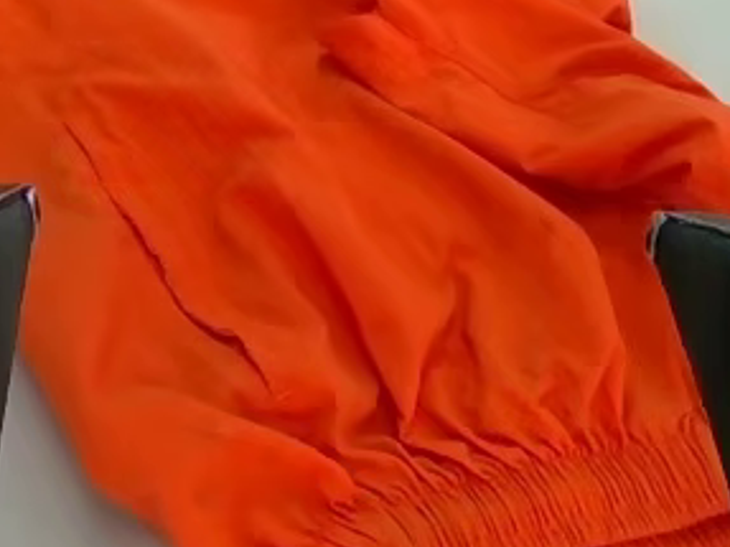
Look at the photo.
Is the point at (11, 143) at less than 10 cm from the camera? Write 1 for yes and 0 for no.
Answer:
0
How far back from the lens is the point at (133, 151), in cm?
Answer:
The camera is 32.7 cm from the point at (133, 151).
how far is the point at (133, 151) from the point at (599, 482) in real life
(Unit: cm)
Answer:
Straight line: 17.5 cm.
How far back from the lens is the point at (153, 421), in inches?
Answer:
The point at (153, 421) sits about 10.5 in away.
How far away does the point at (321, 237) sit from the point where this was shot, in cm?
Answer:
31.0 cm or so.
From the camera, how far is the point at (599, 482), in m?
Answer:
About 0.295 m.
